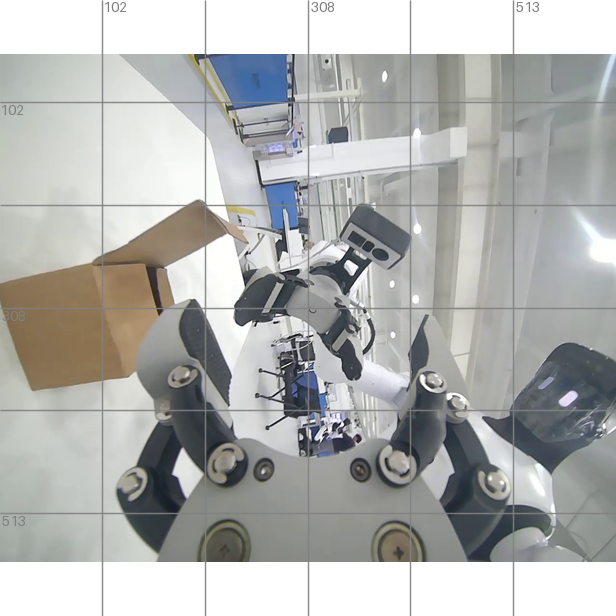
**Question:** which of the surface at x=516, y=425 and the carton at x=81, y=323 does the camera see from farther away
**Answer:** Looks like the surface at x=516, y=425.

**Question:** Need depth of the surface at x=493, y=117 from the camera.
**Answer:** About 342.5cm.

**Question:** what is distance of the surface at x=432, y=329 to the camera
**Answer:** Maybe 11.0cm.

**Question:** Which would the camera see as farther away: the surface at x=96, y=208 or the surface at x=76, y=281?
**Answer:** The surface at x=96, y=208 lies farther out.

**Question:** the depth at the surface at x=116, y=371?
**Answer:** That's 14.7cm.

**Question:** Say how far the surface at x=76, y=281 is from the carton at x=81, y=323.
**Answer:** Approximately 2.7cm.

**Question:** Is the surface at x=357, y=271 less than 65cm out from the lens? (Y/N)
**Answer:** Y

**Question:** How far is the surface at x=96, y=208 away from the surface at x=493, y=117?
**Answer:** I'd say 543.3cm.

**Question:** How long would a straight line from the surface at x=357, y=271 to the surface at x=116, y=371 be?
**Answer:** The distance is about 26.4cm.

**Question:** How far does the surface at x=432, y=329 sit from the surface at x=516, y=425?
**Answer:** It's about 55.1cm.

